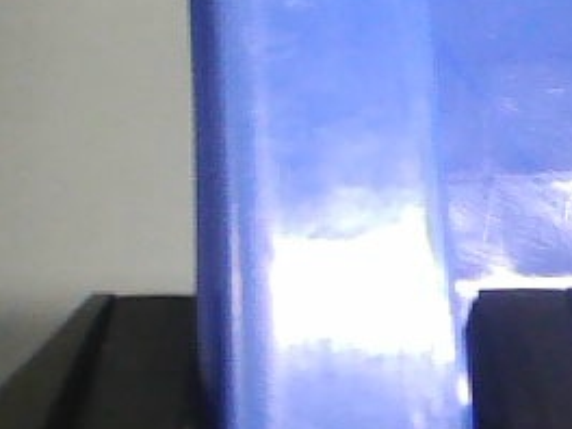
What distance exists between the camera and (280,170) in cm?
9.7

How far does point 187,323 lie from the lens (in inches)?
4.09

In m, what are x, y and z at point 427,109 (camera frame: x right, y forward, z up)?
(0.013, 0.099, 0.010)

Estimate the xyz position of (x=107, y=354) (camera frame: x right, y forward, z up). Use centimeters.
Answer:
(-1.6, 10.2, -1.2)

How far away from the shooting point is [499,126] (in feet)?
0.99

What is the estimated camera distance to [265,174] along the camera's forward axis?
9.7 centimetres

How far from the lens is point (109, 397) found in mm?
96

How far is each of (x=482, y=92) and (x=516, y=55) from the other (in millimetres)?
15

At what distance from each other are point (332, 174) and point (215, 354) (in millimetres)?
18

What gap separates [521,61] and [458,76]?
0.060ft

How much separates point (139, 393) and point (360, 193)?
2.5cm

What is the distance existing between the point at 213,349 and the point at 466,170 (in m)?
0.22

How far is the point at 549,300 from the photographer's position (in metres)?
0.10

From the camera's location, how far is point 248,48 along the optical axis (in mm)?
100

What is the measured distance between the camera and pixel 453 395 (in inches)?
3.61

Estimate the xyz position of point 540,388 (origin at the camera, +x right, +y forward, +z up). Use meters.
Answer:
(0.021, 0.093, -0.014)

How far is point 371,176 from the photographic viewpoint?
0.10 metres
